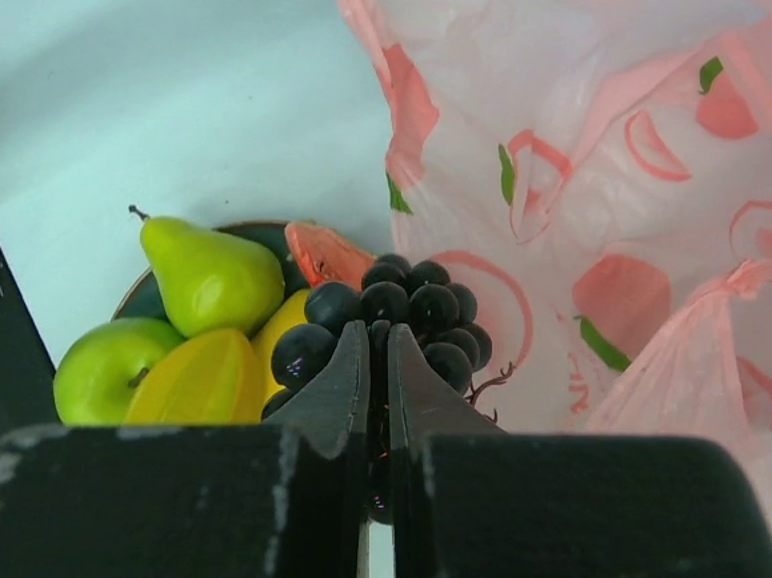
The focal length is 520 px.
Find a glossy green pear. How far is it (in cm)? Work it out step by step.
Position in the image: (207, 277)
Opposite edges: (155, 277), (283, 277)
Size in pixels = 283 - 155 = 128 px
Real size ≈ 7.2 cm
Depth = focal length · real size / size in pixels = 520 · 7.2 / 128 = 29.2 cm
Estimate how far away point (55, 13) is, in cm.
40.8
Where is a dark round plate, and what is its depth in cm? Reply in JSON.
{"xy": [140, 300], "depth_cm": 33.2}
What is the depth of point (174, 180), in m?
0.378
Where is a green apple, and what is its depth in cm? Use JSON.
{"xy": [103, 370], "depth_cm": 27.8}
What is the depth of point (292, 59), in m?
0.384
